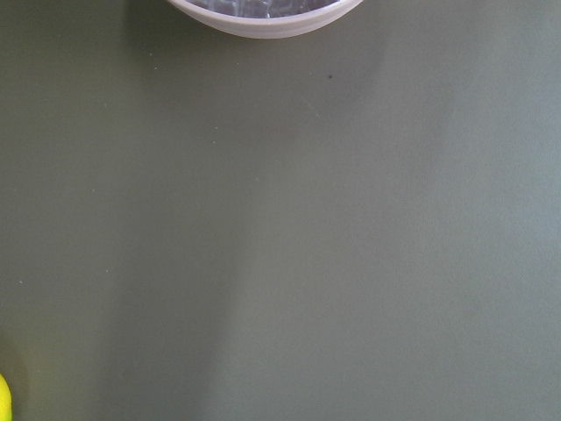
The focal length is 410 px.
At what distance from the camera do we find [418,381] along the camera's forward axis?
0.32 metres

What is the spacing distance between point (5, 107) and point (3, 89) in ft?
0.05

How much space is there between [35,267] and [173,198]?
12.6cm

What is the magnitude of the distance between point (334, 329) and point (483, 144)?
0.18 meters

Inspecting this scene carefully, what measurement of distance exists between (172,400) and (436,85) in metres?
0.32

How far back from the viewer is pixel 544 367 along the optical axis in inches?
12.38

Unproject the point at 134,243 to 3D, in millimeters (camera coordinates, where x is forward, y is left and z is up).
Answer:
(323, 117, -27)

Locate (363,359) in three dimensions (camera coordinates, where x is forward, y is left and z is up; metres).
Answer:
(0.319, -0.064, -0.118)

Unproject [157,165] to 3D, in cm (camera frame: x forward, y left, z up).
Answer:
(32.1, 9.8, 3.5)

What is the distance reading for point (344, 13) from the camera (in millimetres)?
285

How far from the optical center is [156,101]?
1.049 feet

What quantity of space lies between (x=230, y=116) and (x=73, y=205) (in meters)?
0.14

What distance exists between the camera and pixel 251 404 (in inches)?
12.72

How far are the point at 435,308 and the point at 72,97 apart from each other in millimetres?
331

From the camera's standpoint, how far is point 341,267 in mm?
318

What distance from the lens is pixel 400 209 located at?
1.035ft

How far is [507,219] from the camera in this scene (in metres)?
0.31

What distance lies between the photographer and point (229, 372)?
1.060 feet
